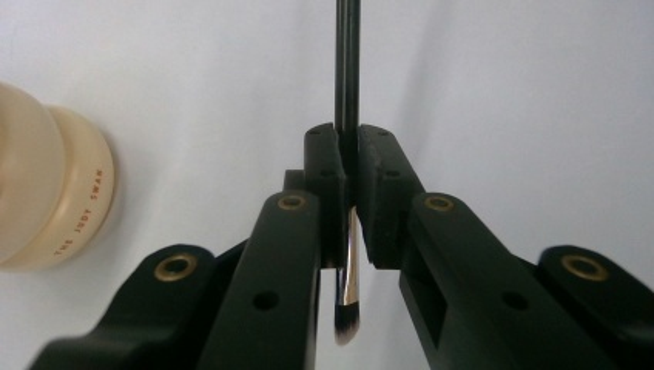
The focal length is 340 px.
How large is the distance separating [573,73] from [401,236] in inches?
5.94

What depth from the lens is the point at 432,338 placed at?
0.070 metres

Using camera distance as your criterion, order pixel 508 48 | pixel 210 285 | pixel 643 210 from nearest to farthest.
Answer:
pixel 210 285 < pixel 643 210 < pixel 508 48

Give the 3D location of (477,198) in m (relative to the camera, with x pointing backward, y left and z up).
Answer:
(-0.166, -0.075, -0.006)

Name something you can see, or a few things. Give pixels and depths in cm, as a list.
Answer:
- cream-coloured jar (47,181): 16.8 cm
- makeup brush (347,93): 10.0 cm

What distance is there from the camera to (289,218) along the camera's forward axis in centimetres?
7.4

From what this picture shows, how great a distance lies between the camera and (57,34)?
0.251 meters

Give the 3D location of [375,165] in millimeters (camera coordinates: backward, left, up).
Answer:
(-87, -13, 5)

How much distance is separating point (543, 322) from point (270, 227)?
50 millimetres

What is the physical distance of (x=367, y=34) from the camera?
19.6 centimetres

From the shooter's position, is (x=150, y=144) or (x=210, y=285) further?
(x=150, y=144)

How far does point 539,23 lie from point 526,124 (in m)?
0.057

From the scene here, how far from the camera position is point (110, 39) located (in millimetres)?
239

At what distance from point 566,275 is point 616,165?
0.135 metres

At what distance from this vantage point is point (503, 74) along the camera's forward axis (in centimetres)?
17.5

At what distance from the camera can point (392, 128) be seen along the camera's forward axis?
7.18 inches

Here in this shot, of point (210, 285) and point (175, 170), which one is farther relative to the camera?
point (175, 170)

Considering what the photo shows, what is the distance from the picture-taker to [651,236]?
0.148m
